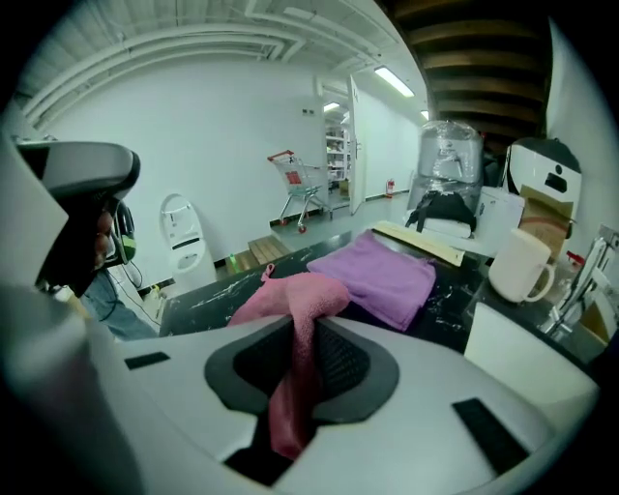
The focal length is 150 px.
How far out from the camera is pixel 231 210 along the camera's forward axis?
1.575 meters

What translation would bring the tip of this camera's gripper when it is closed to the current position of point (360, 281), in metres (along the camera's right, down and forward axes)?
(0.069, -0.009, 0.053)

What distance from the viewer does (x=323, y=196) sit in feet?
7.211

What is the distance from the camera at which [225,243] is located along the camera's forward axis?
1.673m

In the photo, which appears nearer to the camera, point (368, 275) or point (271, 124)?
point (368, 275)

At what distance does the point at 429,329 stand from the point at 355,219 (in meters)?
2.004

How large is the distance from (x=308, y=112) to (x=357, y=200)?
58.95 inches

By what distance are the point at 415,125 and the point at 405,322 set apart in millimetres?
5470

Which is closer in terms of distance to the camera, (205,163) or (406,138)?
(205,163)

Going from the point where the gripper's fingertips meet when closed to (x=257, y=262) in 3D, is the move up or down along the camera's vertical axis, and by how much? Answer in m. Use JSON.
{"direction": "down", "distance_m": 0.154}

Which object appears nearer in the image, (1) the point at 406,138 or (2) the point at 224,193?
(2) the point at 224,193

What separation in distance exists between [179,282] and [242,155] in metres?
1.444

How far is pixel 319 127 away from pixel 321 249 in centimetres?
222.2

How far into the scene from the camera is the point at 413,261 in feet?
0.644

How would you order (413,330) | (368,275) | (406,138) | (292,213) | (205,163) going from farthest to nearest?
(406,138)
(292,213)
(205,163)
(368,275)
(413,330)

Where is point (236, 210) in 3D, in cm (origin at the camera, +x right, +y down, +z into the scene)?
(-82.8, -39.7, 161.0)

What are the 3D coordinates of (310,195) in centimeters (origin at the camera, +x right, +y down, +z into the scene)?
(5.0, -56.1, 165.7)

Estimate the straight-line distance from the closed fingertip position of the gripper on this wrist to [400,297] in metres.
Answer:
0.103

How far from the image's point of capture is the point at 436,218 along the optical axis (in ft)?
2.109

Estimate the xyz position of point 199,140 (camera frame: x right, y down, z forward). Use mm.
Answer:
(-1092, -1056, 1109)

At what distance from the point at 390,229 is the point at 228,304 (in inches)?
13.63

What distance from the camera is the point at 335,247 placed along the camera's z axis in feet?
0.913

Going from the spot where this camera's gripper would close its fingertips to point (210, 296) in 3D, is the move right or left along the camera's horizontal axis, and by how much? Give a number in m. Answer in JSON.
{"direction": "left", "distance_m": 0.135}

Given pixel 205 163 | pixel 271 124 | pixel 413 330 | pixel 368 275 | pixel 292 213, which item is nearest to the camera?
pixel 413 330

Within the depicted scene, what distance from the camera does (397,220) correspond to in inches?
74.94

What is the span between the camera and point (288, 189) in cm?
182.4

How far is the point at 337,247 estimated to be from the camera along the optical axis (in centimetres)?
27.9
